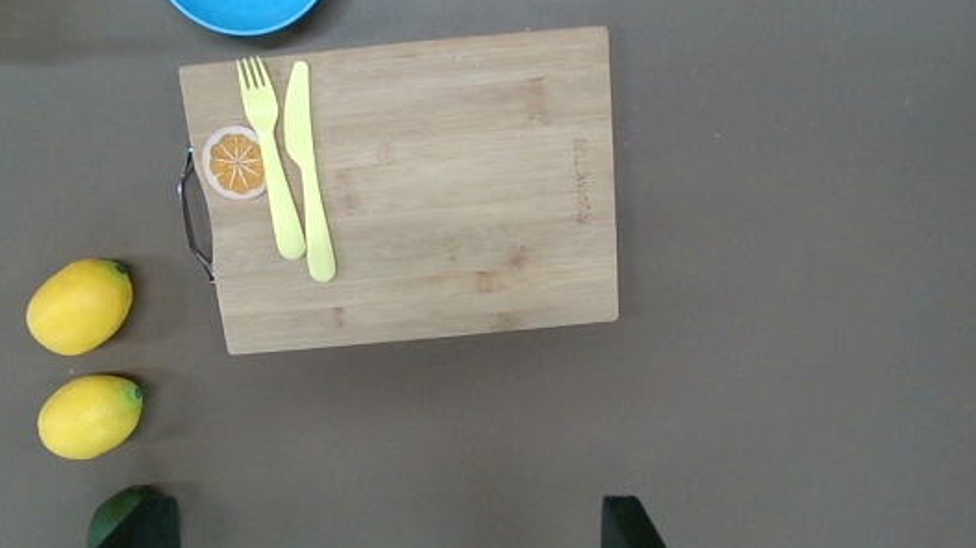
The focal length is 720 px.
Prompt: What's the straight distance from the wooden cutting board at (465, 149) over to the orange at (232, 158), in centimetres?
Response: 18.2 centimetres

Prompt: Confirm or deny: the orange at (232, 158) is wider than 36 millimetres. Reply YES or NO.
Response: YES

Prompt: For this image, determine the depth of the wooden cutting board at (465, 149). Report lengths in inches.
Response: 22.2 inches

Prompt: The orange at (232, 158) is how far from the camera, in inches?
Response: 22.0 inches

